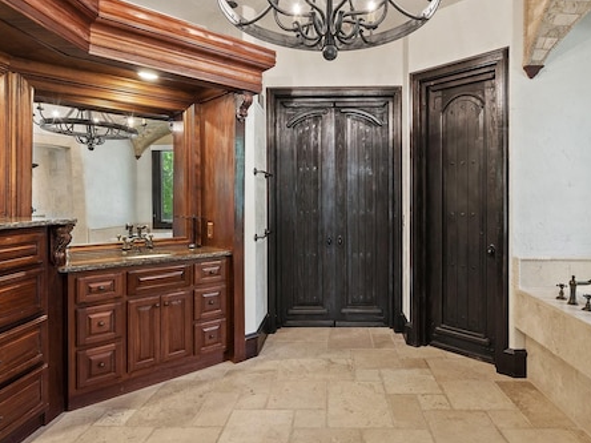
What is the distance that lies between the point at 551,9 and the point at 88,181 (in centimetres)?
340

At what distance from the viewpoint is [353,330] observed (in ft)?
12.6

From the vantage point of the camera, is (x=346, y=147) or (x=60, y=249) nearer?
(x=60, y=249)

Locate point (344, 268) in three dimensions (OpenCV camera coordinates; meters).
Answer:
(0.51, 0.47, 3.94)

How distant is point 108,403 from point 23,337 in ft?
2.38

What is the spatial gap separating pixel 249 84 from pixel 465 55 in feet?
5.75

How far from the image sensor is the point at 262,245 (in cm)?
374

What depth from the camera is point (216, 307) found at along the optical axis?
308 cm

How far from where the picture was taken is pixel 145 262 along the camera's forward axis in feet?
8.96

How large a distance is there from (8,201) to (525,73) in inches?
139

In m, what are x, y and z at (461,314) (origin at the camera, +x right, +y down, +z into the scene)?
(1.41, 0.78, 3.20)

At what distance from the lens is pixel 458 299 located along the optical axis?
10.6 ft

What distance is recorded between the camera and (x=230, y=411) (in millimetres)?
2456

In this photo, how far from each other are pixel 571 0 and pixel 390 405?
2823 millimetres

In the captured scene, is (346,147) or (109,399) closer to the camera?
(109,399)

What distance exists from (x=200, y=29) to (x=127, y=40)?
0.48 metres

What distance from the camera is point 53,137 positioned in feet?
9.02

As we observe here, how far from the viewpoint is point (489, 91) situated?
9.44ft

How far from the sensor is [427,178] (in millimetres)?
3352

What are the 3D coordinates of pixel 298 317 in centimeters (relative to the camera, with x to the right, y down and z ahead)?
(5, 96, 400)

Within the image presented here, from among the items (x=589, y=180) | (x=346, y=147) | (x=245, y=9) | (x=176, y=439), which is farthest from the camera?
(x=346, y=147)

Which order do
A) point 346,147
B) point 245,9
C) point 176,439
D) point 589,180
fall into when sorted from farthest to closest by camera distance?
point 346,147 > point 245,9 > point 589,180 > point 176,439

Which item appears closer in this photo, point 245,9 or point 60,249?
point 60,249
